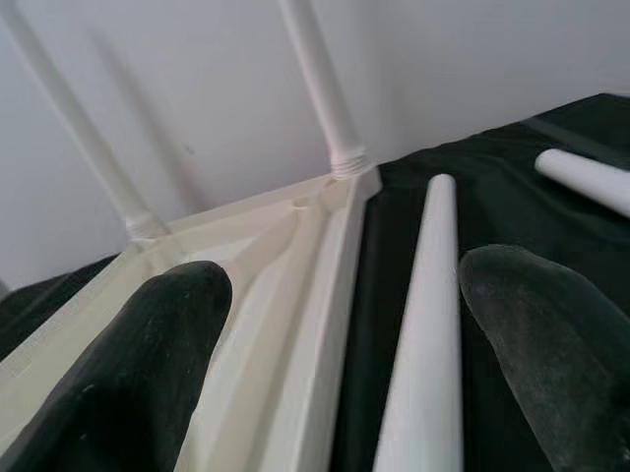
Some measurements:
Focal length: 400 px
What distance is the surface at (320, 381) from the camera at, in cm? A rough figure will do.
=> About 24 centimeters.
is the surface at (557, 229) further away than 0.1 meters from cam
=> Yes.
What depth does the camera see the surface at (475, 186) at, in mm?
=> About 422 millimeters.
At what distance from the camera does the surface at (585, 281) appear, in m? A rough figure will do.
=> About 0.07 meters.
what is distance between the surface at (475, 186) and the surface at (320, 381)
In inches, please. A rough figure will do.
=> About 11 inches.
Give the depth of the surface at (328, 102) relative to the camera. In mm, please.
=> About 472 millimeters.
